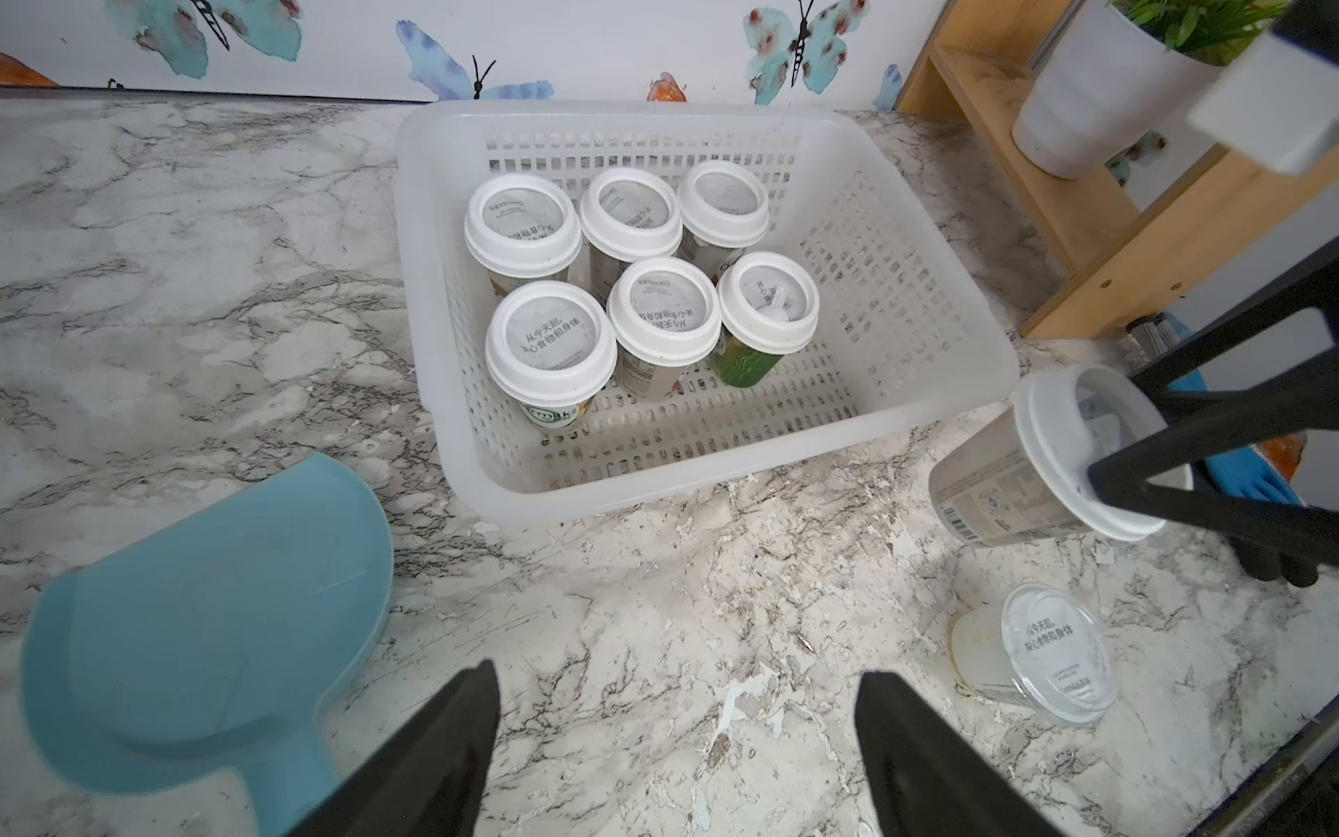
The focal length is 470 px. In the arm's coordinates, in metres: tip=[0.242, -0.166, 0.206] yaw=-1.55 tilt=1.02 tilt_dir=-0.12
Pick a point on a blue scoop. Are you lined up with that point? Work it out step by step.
Blue scoop: at (192, 646)
Going straight down, the gripper lands at: (597, 710)
Gap right in the picture ≈ -0.202 m
Gap up in the picture ≈ 0.025 m
Picture right, in the arm's axes = (cos(yaw), sin(yaw)) = (cos(-1.55), sin(-1.55)) = (0.021, -1.000)
Picture up, in the arm's axes = (-sin(yaw), cos(yaw)) = (1.000, 0.021)
Move = gap right * picture right + gap up * picture up = -0.202 * (0.021, -1.000) + 0.025 * (1.000, 0.021) = (0.021, 0.203) m
Goal = tip + move = (0.242, -0.166) + (0.021, 0.203) = (0.263, 0.037) m
Distance to move = sqrt(0.021^2 + 0.203^2) = 0.204 m
Lined up (within 0.02 m)? 0.204 >= 0.02, so no
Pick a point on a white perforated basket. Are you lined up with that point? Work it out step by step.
White perforated basket: at (909, 356)
Going straight down, the gripper lands at: (597, 710)
Gap right in the picture ≈ 0.201 m
Gap up in the picture ≈ 0.209 m
Picture right, in the arm's axes = (cos(yaw), sin(yaw)) = (cos(-1.55), sin(-1.55)) = (0.021, -1.000)
Picture up, in the arm's axes = (-sin(yaw), cos(yaw)) = (1.000, 0.021)
Move = gap right * picture right + gap up * picture up = 0.201 * (0.021, -1.000) + 0.209 * (1.000, 0.021) = (0.213, -0.197) m
Goal = tip + move = (0.242, -0.166) + (0.213, -0.197) = (0.455, -0.363) m
Distance to move = sqrt(0.213^2 + (-0.197)^2) = 0.290 m
Lined up (within 0.02 m)? 0.290 >= 0.02, so no
